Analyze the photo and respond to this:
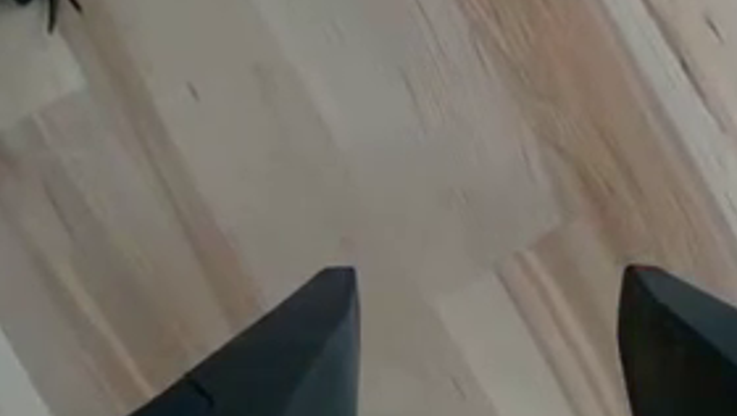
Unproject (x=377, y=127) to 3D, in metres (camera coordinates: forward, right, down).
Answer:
(0.211, 0.003, -0.020)

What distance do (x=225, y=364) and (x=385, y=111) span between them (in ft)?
0.46

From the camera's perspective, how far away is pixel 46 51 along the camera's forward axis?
8.09 inches

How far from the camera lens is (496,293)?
212 mm

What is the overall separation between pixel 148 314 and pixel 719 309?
146 millimetres

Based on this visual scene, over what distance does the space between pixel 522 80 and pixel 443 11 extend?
0.03 m

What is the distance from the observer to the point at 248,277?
207 mm

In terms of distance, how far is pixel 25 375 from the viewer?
0.20 m

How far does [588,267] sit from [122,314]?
0.374 feet

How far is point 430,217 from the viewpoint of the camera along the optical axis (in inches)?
8.33

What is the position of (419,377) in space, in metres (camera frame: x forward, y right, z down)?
(0.210, 0.013, 0.041)

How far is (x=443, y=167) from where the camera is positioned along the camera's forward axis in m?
0.21

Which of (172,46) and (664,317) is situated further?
(172,46)

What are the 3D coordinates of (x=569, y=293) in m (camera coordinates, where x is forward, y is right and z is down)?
(0.214, 0.051, 0.021)

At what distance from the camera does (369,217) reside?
21.0cm

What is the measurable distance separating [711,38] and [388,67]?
88 millimetres

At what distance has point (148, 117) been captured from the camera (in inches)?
8.14

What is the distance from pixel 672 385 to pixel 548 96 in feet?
0.45

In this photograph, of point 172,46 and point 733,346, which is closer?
point 733,346

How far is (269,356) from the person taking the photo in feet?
0.26
